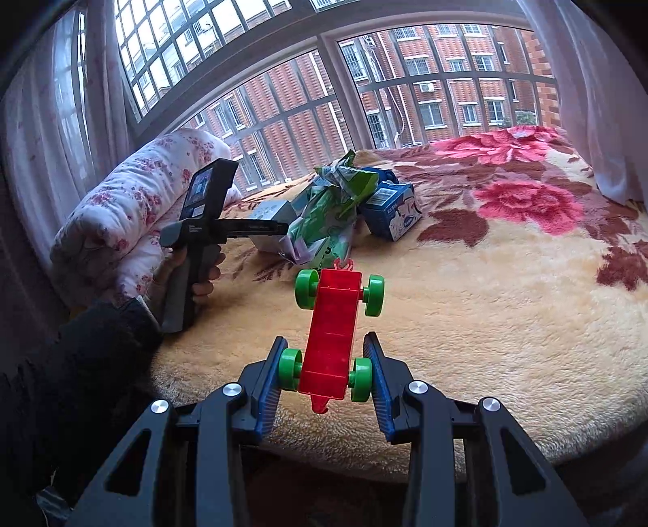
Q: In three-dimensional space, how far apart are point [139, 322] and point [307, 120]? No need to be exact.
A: 79 centimeters
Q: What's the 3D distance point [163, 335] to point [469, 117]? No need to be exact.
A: 94 centimeters
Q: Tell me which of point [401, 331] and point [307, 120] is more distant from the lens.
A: point [307, 120]
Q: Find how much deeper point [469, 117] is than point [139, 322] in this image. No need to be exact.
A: 32 centimeters
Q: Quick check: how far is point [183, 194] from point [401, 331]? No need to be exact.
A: 69 centimeters
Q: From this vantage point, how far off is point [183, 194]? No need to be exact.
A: 60 centimeters
